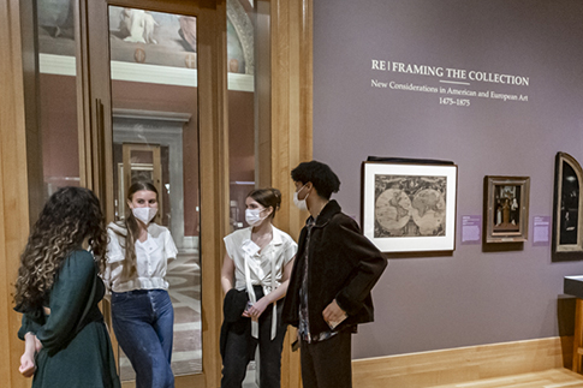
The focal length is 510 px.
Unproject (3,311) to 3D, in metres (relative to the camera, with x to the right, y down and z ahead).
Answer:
(-1.96, 0.83, 3.81)

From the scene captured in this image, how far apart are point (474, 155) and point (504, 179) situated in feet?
1.33

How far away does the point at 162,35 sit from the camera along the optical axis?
643cm

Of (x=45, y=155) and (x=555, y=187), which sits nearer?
(x=45, y=155)

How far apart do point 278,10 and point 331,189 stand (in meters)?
1.94

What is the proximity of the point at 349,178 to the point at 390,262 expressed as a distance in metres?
0.87

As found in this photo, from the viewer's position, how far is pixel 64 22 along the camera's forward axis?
175 inches

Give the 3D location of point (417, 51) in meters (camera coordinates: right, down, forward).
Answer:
(1.17, -1.31, 4.73)

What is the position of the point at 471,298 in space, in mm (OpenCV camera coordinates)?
(1801, 1040, 4864)

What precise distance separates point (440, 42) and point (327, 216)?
2.65m

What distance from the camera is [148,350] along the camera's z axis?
348 centimetres

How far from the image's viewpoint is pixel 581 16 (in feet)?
17.0

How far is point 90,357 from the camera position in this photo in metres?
2.47

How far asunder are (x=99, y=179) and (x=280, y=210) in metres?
1.50

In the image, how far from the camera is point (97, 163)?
4.50 m

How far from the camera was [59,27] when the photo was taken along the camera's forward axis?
4.42 m

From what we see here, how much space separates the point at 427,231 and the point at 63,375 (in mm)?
3267

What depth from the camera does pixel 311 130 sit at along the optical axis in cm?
443

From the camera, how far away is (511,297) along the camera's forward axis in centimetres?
499
